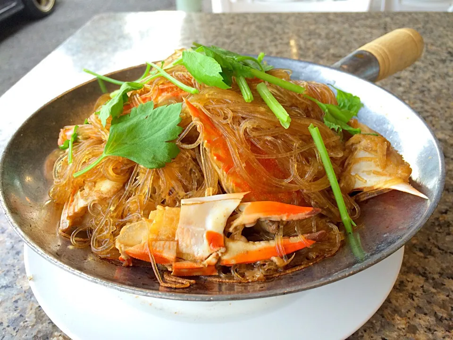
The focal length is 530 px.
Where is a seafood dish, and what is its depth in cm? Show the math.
Location: (219, 171)
Edge pixels: (54, 176), (408, 165)
Apparent span = √((408 - 54)² + (176 - 165)²) = 354 px
Real span ≈ 18.6 cm
Depth = focal length × real span / apparent span = 530 × 18.6 / 354 = 27.8 cm
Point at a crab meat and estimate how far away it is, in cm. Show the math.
Location: (206, 235)
Edge pixels: (115, 243), (323, 232)
Apparent span = √((323 - 115)² + (243 - 232)²) = 208 px
Real span ≈ 9.9 cm
Depth = focal length × real span / apparent span = 530 × 9.9 / 208 = 25.2 cm
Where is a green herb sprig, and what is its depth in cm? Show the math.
Location: (336, 191)
Edge pixels: (312, 123), (361, 259)
Apparent span = √((361 - 312)² + (259 - 123)²) = 145 px
Real span ≈ 7.5 cm
Depth = focal length × real span / apparent span = 530 × 7.5 / 145 = 27.4 cm
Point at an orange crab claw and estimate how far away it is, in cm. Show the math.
Location: (264, 248)
Edge pixels: (220, 258), (323, 236)
Apparent span = √((323 - 220)² + (258 - 236)²) = 105 px
Real span ≈ 5.0 cm
Depth = focal length × real span / apparent span = 530 × 5.0 / 105 = 25.2 cm
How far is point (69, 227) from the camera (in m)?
0.282
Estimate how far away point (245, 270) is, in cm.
25.6
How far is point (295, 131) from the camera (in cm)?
28.8
